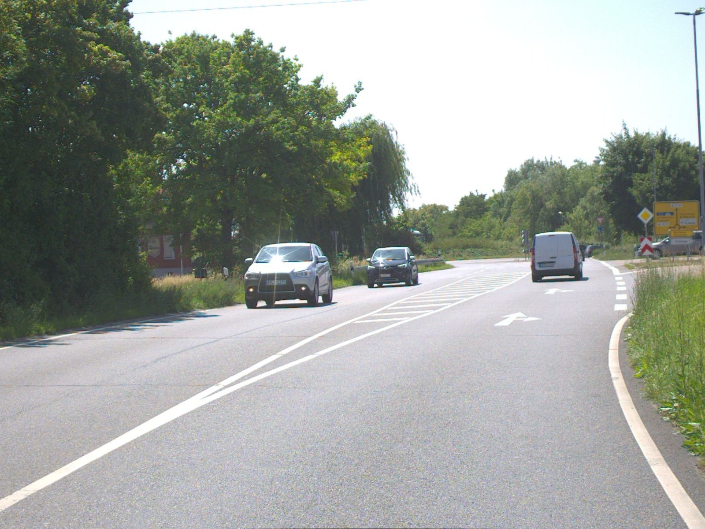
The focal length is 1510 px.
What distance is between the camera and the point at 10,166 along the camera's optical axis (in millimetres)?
28640

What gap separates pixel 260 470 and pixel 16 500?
174cm

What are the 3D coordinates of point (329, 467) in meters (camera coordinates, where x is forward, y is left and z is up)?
(9.96, 0.15, -1.33)

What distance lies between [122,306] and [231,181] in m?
37.8

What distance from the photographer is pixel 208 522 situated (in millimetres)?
8002

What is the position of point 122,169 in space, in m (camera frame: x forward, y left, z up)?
(36.27, 5.53, 2.25)

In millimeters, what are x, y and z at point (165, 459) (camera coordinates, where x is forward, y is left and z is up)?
(10276, 1270, -1314)

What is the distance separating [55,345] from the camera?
70.0 feet

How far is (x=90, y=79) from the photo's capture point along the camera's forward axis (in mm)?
32535

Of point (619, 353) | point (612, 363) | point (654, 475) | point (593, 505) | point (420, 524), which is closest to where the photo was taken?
point (420, 524)

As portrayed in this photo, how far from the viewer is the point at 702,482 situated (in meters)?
9.39

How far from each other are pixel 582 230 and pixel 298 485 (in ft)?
149

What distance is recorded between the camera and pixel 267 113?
65828 mm

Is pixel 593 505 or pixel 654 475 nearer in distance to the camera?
pixel 593 505

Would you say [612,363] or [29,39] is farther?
[29,39]

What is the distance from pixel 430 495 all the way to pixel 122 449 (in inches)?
111

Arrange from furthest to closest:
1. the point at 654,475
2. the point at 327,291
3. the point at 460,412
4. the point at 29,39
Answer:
the point at 327,291 > the point at 29,39 > the point at 460,412 > the point at 654,475

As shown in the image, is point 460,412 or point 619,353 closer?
point 460,412

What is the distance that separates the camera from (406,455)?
412 inches

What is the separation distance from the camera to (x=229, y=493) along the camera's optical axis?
29.1 feet

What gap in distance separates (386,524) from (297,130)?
58.8 meters

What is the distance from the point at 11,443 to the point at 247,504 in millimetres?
3029

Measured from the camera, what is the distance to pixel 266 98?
6639 centimetres
